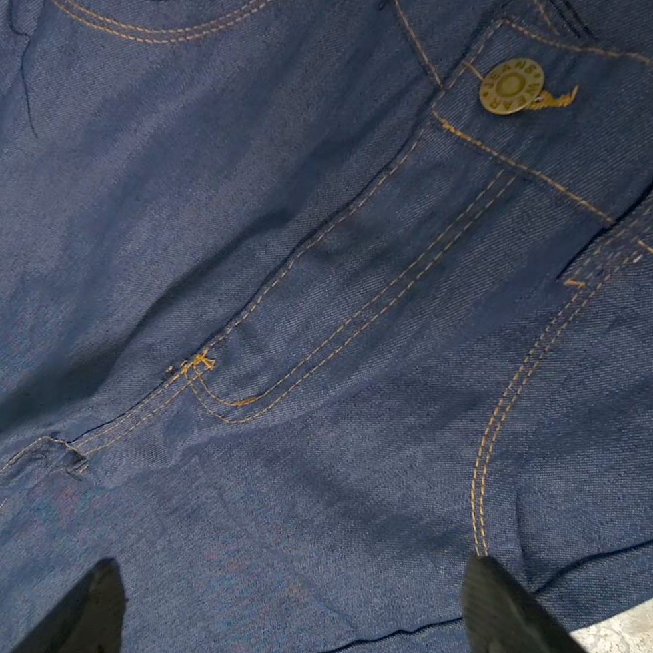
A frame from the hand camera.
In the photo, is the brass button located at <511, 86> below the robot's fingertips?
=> no
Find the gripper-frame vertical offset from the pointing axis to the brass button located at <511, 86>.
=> up: 0.089 m
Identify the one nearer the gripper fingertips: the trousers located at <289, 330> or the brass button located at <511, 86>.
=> trousers
